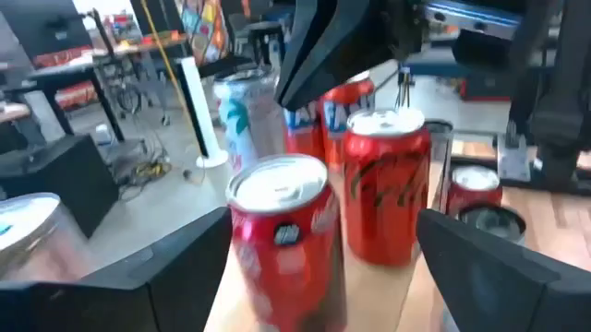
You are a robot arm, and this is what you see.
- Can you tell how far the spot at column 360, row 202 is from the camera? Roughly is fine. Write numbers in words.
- two hundred twenty-two millimetres
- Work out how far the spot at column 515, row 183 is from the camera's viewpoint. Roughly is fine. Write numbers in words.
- five hundred thirty-nine millimetres
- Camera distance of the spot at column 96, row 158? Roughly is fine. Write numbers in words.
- two thousand two hundred nineteen millimetres
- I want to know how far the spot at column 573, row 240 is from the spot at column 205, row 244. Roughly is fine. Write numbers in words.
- five hundred fifty millimetres
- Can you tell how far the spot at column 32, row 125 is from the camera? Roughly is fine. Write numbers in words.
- two thousand one hundred twenty-eight millimetres
